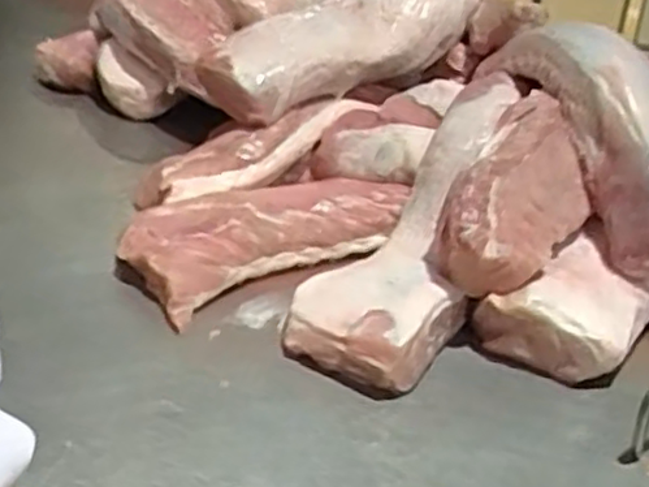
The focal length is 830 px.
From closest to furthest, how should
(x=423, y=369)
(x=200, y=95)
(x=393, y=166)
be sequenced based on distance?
(x=423, y=369)
(x=393, y=166)
(x=200, y=95)

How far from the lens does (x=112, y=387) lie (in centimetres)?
67.8

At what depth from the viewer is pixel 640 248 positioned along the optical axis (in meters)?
0.774

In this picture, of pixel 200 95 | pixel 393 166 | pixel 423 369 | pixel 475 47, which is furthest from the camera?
pixel 475 47

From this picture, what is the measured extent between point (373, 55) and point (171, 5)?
27.7 centimetres

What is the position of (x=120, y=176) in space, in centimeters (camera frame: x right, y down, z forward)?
(-24.4, -8.0, 100.0)

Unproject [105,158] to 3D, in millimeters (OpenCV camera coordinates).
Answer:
(-277, -108, 1062)

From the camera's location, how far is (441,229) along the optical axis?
77.2 cm

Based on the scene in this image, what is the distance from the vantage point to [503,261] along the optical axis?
73.4cm

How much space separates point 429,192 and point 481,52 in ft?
1.186

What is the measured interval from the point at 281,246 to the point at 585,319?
30.9 centimetres

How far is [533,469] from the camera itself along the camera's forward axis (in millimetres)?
649

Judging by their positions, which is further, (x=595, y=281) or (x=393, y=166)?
(x=393, y=166)

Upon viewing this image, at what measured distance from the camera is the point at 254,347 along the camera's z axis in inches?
29.40

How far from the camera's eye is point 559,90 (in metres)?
0.863

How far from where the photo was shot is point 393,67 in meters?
1.095

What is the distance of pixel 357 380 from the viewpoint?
0.709m

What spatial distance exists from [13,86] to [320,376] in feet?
2.512

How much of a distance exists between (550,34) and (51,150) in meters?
0.647

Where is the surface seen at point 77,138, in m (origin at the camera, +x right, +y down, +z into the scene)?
(-0.329, -0.139, 1.114)

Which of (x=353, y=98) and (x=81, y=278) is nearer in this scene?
(x=81, y=278)

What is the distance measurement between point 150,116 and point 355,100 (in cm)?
28.6

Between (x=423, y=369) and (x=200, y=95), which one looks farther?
(x=200, y=95)
